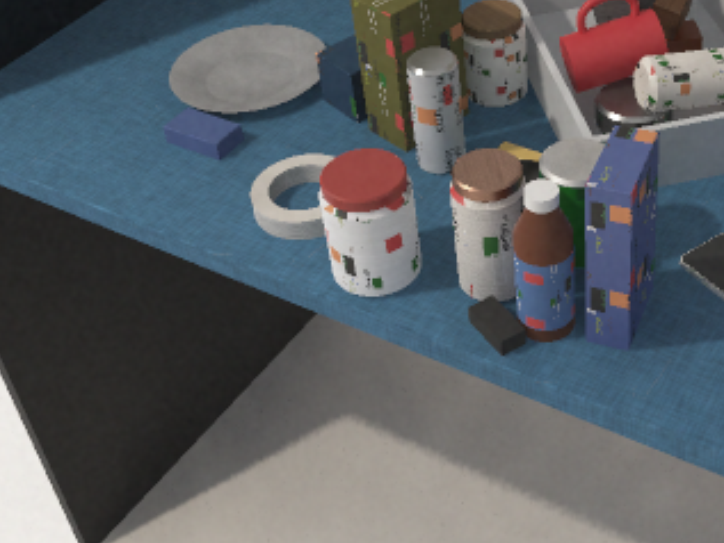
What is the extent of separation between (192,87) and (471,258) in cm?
51.0

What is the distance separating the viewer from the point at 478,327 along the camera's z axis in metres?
1.113

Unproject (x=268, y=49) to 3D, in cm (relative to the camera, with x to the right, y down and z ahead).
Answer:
(-11.7, -27.9, 151.6)

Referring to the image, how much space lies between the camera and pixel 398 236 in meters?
1.122

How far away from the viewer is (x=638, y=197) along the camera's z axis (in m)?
0.978

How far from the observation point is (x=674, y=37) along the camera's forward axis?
135.4 cm

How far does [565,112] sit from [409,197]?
0.785 ft

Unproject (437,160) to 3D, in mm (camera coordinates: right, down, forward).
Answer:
(80, -118, 1279)

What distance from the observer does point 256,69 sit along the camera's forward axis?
1487 mm

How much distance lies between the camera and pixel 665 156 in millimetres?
1210

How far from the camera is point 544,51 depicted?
1.314m

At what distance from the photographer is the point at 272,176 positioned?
4.232 ft

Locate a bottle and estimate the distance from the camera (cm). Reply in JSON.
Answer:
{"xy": [544, 265], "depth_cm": 103.3}

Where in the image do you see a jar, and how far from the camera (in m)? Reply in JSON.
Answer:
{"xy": [494, 53], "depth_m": 1.318}
